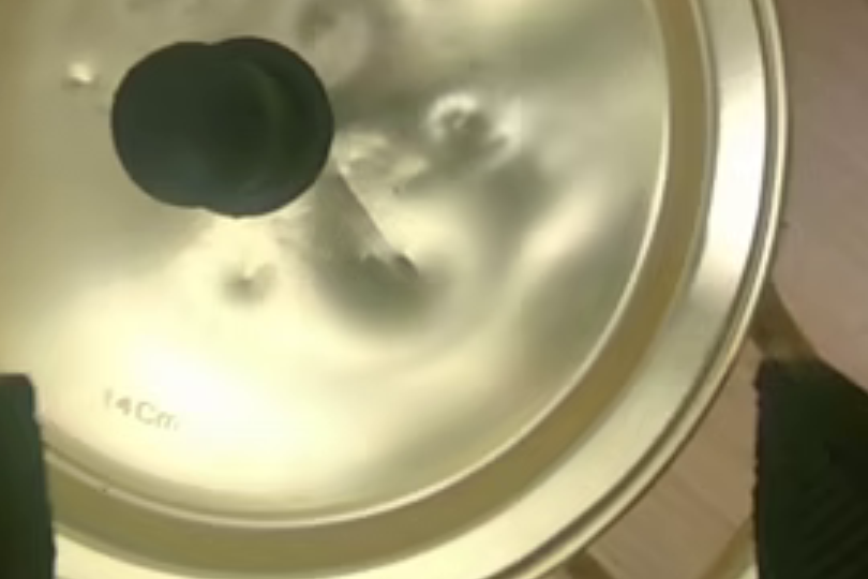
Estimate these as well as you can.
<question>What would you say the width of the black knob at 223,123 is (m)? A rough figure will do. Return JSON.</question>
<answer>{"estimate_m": 0.03}</answer>
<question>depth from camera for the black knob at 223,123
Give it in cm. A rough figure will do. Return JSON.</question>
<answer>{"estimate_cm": 17}</answer>
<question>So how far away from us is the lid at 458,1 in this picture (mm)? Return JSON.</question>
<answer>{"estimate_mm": 199}</answer>
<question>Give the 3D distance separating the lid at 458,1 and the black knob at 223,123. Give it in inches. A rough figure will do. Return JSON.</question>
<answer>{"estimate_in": 2}</answer>
